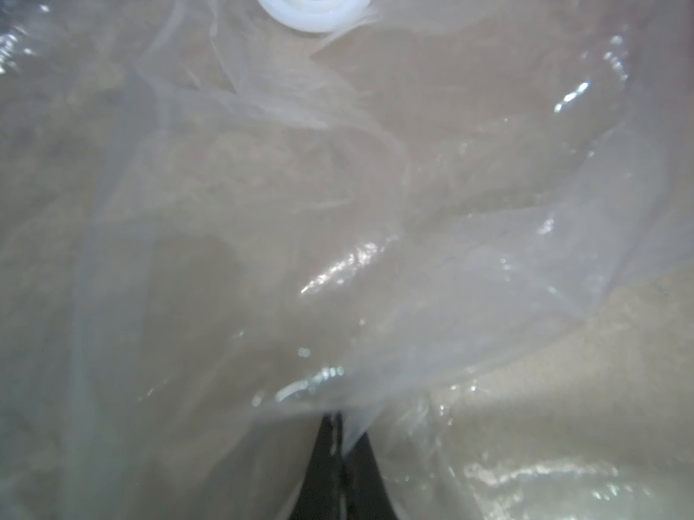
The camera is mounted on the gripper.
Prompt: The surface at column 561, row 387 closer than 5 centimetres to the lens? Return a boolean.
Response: False

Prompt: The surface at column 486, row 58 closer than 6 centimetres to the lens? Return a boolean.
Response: False

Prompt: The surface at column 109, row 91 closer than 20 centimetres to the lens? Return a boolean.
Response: True

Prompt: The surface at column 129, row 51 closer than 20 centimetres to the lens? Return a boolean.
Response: True

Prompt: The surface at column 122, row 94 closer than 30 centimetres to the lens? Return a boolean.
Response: True

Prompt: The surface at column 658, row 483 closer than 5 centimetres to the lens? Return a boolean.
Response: False

